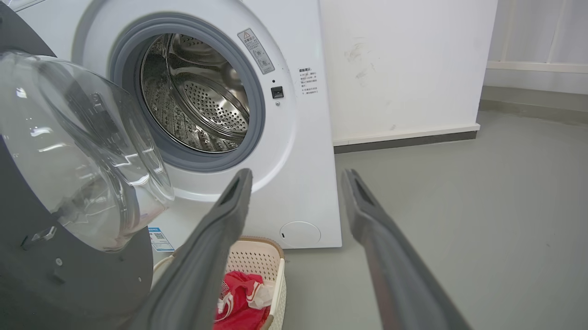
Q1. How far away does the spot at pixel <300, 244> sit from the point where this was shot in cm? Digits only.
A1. 65.6

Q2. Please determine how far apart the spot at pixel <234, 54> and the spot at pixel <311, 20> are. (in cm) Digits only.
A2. 15.0

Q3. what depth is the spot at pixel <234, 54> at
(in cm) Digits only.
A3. 41.5

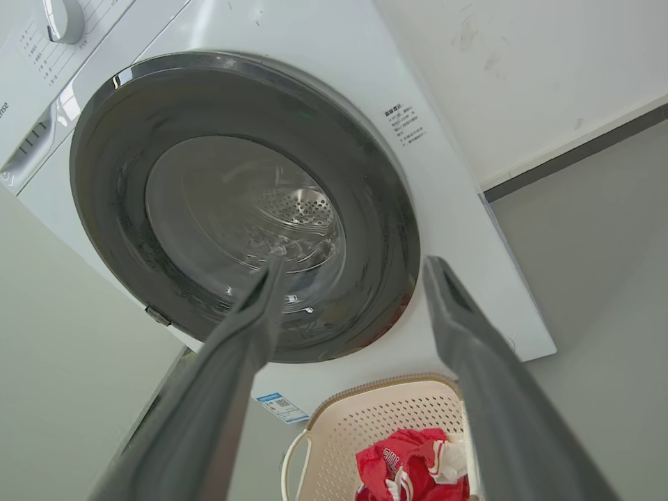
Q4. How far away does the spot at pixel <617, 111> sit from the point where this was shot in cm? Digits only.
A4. 83.2

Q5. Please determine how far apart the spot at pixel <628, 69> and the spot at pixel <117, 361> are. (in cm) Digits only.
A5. 177.7

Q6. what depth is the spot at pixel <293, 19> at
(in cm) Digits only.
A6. 34.3

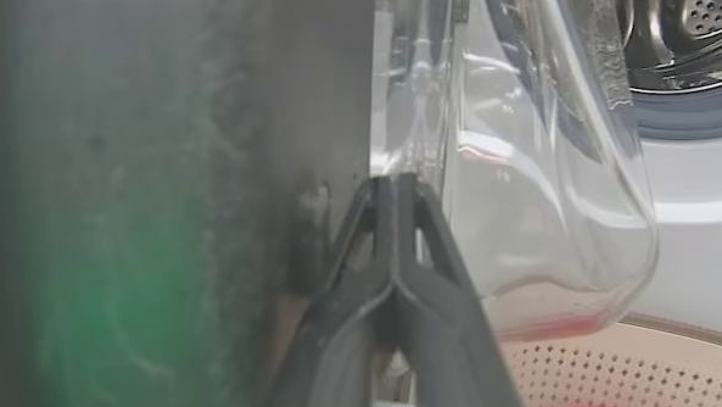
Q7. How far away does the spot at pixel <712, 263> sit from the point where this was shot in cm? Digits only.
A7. 57.2

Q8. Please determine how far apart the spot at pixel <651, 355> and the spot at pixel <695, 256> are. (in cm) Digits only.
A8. 10.8

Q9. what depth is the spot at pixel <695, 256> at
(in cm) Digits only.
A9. 57.4

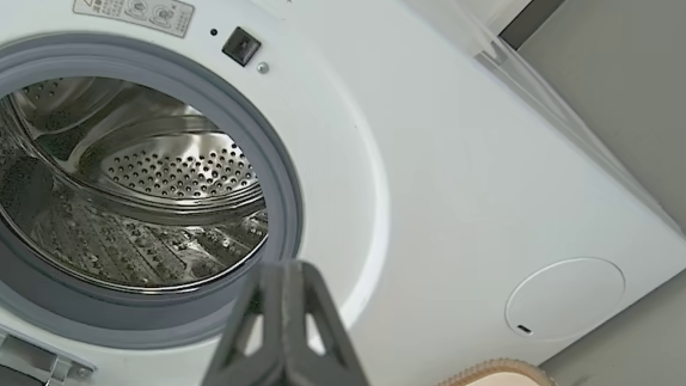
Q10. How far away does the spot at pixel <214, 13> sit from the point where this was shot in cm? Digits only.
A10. 42.2

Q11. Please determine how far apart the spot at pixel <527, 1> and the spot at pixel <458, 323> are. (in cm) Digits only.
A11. 63.6

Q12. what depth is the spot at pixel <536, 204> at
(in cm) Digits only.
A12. 52.5

